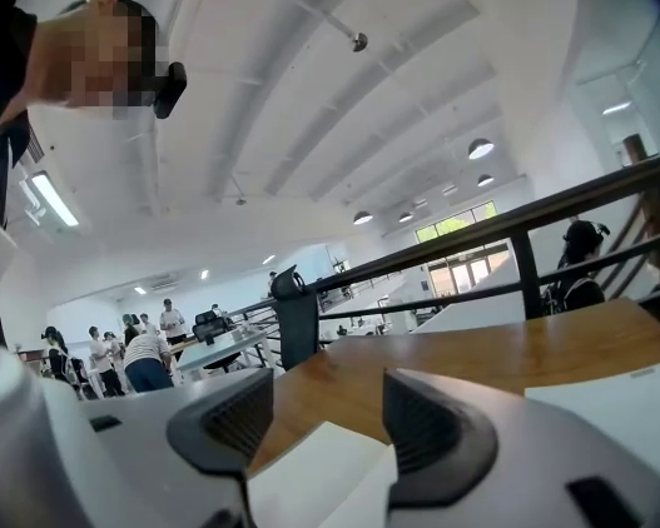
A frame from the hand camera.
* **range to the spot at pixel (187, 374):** 108.0 cm
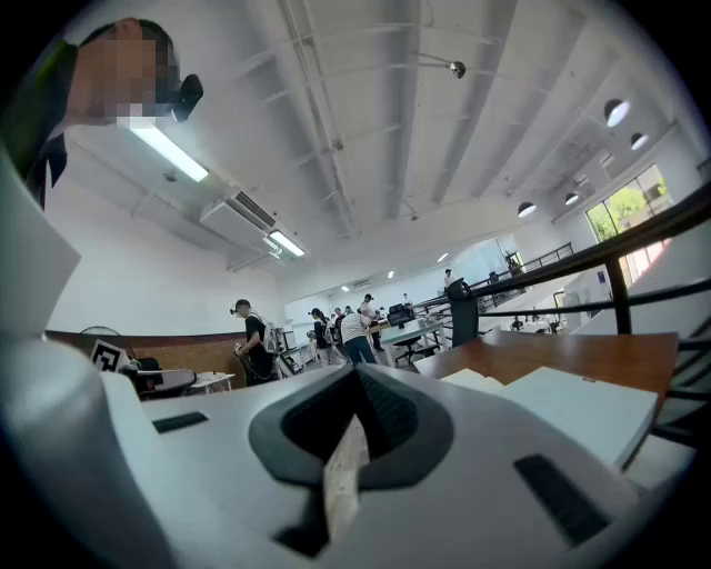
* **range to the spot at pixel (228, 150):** 152.5 cm
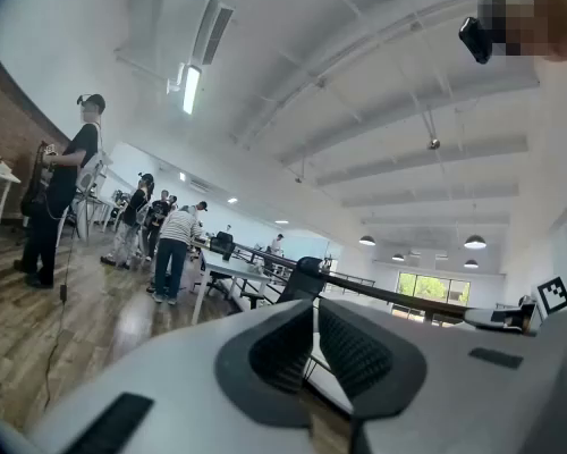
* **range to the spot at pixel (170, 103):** 311.4 cm
